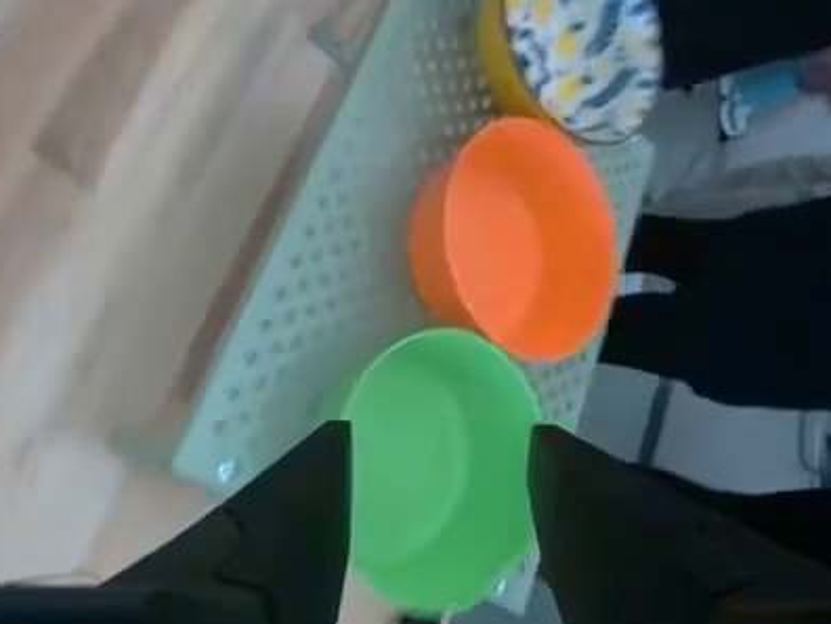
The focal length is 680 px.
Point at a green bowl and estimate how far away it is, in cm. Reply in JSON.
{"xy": [441, 408], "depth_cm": 34.4}
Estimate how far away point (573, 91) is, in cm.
38.3
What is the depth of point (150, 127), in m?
0.412
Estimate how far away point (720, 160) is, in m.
2.320
